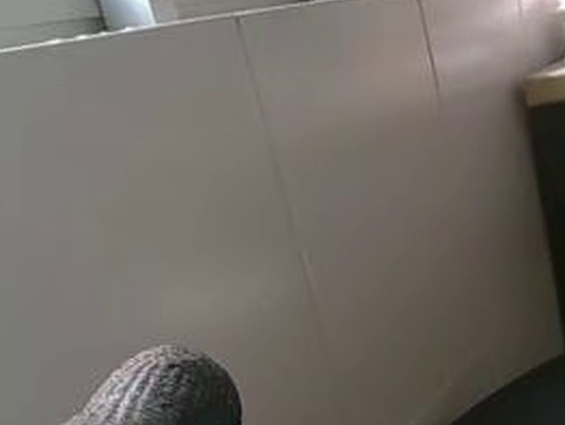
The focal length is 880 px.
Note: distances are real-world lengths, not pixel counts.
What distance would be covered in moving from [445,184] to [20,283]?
35.2 centimetres

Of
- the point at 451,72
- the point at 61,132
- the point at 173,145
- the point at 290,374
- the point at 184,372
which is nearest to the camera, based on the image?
the point at 184,372

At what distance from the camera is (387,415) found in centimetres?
48.5

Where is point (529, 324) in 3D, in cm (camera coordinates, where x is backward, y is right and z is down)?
(-70.8, 20.8, 9.4)

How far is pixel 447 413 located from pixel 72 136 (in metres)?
0.33

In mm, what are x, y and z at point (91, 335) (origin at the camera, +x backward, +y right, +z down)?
(-322, -67, 45)

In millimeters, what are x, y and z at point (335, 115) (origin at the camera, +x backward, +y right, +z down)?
(-476, 29, -51)

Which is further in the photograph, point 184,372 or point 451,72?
point 451,72

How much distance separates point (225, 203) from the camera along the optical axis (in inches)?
15.47

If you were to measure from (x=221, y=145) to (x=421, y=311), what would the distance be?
0.659 feet

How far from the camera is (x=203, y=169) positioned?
384 millimetres

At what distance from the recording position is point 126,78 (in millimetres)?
352

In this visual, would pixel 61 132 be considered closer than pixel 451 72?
Yes

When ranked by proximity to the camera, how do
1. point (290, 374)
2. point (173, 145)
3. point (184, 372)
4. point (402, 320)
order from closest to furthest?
1. point (184, 372)
2. point (173, 145)
3. point (290, 374)
4. point (402, 320)

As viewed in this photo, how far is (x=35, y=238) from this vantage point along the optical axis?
12.13 inches

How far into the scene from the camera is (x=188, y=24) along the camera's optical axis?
388 mm

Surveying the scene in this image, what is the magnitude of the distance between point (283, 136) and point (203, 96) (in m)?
0.06

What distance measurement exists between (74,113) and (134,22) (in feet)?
0.44

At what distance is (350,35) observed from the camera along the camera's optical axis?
500mm

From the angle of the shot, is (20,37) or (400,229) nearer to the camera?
(20,37)

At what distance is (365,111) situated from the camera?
50.4 cm

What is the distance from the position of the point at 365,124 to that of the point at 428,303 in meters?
0.12

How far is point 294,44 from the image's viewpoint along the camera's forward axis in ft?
1.48
